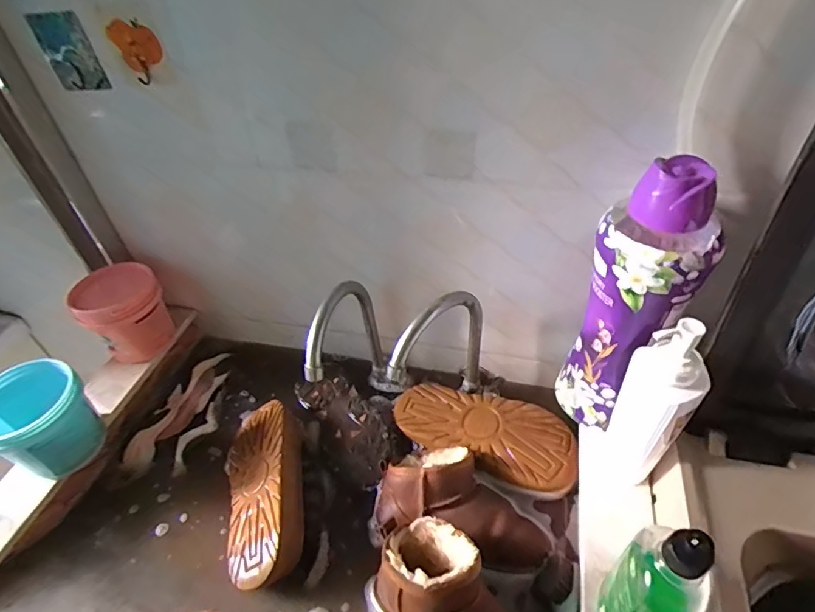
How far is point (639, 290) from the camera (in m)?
0.491
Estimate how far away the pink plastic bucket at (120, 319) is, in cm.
76.1
